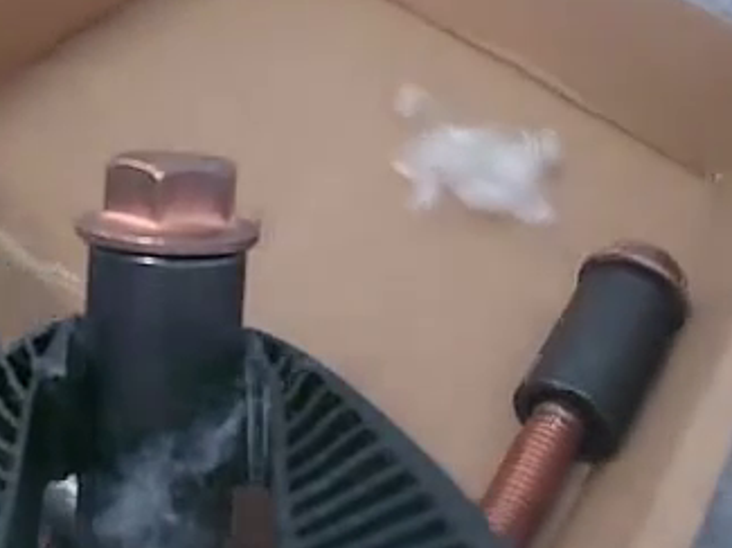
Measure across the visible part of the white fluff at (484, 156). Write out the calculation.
Physical span ~ 3.5 cm
Edge pixels: (403, 146), (555, 165)
Apparent span = sqrt((555 - 403)**2 + (165 - 146)**2) = 153 px
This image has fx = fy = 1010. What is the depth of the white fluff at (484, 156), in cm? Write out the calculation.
Distance = focal length * physical span / apparent span = 1010 * 3.5 / 153 = 23.1 cm
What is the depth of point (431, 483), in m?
0.091
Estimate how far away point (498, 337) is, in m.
0.198
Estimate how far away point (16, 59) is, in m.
0.220
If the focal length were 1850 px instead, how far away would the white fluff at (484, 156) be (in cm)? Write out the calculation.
Distance = focal length * physical span / apparent span = 1850 * 3.5 / 153 = 42.3 cm
